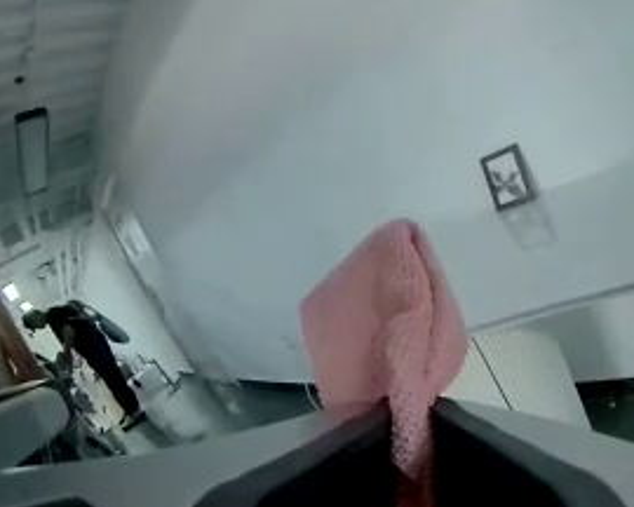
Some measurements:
**If I drew a straight line from the pink cloth located at x=390, y=339 to point x=534, y=172, how long would it be?**
87.0 cm

**Let me know the depth of the pink cloth located at x=390, y=339.**
11.1 cm

**Which is nearer to the camera, would you say: point x=623, y=430 or point x=160, y=99?**
point x=623, y=430

**Is point x=574, y=57 nearer the camera than point x=588, y=350, or is it the reverse?**
point x=574, y=57

**Depth to point x=522, y=456, please.**
6.4 cm

**Of point x=534, y=172 and point x=221, y=83, is the latter farther from the camera?**
yes

